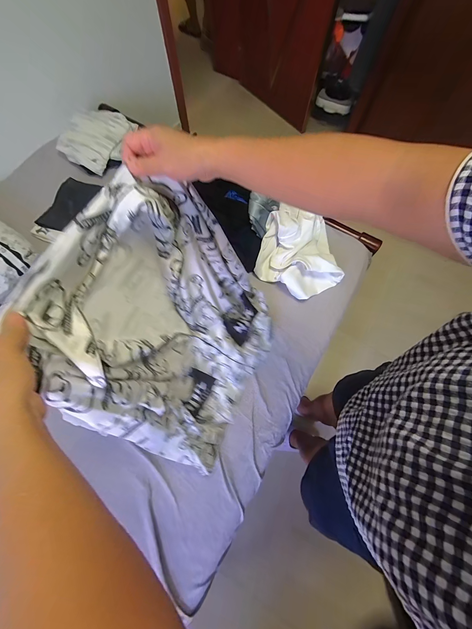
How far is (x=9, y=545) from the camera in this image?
153mm

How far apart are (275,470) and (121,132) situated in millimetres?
1802

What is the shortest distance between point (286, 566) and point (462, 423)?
131.1 cm

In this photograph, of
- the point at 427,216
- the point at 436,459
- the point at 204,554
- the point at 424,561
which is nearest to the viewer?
the point at 424,561

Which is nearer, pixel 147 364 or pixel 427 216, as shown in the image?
pixel 427 216

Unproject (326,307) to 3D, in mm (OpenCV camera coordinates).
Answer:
(344, -30, 910)

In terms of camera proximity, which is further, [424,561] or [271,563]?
[271,563]

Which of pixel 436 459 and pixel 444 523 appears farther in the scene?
pixel 436 459

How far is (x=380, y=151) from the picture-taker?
0.25m

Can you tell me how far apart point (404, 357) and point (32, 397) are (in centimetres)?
41.6

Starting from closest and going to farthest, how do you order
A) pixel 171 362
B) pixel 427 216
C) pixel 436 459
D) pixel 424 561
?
pixel 424 561 < pixel 436 459 < pixel 427 216 < pixel 171 362

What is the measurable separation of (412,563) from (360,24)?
2.46 metres

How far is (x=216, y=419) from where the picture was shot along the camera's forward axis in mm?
736

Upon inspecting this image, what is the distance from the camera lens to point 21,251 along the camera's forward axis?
34.85 inches

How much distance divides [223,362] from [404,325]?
3.630 feet

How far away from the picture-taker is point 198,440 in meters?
0.67

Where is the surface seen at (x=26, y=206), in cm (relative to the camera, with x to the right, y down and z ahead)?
(-91.1, -47.4, 108.8)

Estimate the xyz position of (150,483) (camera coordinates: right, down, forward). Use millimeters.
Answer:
(-246, 488, 735)

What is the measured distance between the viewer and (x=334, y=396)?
0.71 m

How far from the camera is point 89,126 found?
3.627ft

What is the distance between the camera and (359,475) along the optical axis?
0.29 meters

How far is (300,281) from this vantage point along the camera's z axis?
88.1cm

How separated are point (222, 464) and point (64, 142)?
146.2 cm
